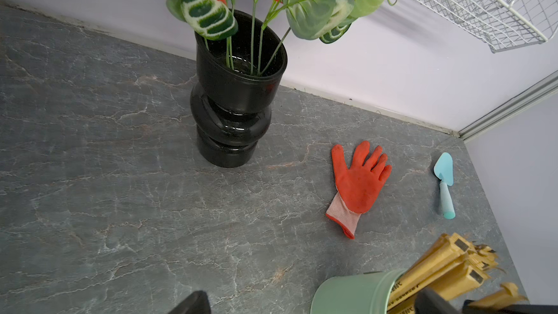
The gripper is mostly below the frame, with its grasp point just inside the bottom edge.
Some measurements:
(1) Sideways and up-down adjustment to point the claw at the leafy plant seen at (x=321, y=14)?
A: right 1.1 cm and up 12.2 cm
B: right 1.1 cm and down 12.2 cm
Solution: A
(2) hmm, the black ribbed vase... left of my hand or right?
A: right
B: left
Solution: B
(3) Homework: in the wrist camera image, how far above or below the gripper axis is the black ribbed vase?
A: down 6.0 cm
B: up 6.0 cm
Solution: B
